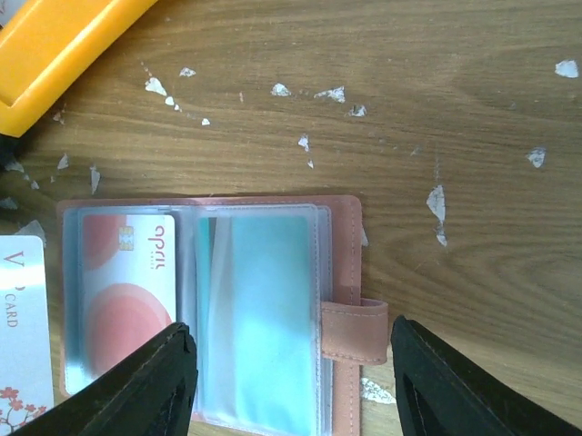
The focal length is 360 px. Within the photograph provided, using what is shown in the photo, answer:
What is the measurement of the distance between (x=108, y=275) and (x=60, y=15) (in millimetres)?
111

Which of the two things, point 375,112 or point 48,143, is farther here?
point 48,143

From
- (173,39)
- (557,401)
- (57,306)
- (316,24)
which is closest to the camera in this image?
(557,401)

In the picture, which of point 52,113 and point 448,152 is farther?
point 52,113

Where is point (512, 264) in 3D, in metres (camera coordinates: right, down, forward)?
(0.079, 0.016, 0.127)

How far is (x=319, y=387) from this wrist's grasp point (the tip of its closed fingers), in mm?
52

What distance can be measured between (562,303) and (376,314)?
0.210ft

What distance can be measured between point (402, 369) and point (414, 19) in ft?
0.417

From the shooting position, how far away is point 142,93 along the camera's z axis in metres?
0.178

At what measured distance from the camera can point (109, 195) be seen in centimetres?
18.4

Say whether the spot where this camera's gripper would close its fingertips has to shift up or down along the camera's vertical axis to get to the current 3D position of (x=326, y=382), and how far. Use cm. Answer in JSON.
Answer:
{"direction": "down", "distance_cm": 3.1}

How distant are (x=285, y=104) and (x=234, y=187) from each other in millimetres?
43

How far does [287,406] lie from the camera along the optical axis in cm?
14.0

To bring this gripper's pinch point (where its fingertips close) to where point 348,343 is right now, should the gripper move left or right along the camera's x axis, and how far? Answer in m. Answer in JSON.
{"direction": "right", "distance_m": 0.021}

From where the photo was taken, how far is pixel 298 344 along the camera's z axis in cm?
13.8

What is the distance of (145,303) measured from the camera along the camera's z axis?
0.162 metres

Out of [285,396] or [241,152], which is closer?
[285,396]

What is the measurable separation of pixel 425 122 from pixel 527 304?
0.076m

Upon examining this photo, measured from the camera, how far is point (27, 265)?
13.7 centimetres

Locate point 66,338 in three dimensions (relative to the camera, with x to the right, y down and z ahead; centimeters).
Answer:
(-11.4, 6.0, 17.8)

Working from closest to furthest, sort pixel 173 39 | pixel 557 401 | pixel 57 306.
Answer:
pixel 557 401 < pixel 173 39 < pixel 57 306

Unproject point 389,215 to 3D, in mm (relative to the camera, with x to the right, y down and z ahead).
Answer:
(38, -1, 140)

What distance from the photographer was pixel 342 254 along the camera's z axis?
0.146 metres

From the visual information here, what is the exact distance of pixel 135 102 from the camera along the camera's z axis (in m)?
0.179

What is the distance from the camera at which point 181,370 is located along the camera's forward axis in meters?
0.081

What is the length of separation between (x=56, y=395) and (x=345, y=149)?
0.675 ft

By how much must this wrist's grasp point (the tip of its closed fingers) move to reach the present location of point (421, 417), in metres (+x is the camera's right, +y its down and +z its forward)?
(0.029, 0.012, -0.016)
